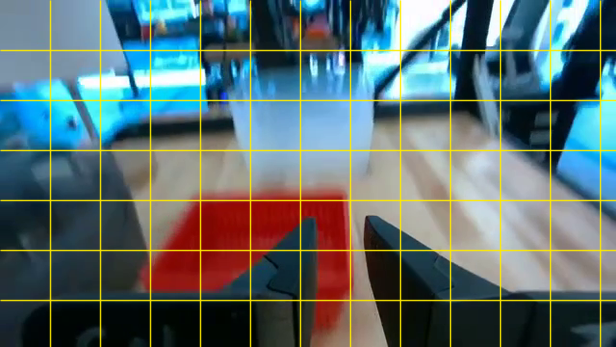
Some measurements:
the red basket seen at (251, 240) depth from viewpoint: 33 centimetres
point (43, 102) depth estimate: 382 centimetres
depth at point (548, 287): 27 centimetres
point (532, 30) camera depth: 190 centimetres
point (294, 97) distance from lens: 40 centimetres
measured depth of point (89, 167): 29 centimetres
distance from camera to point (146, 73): 413 centimetres
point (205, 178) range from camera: 49 centimetres
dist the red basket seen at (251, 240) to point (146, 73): 459 centimetres
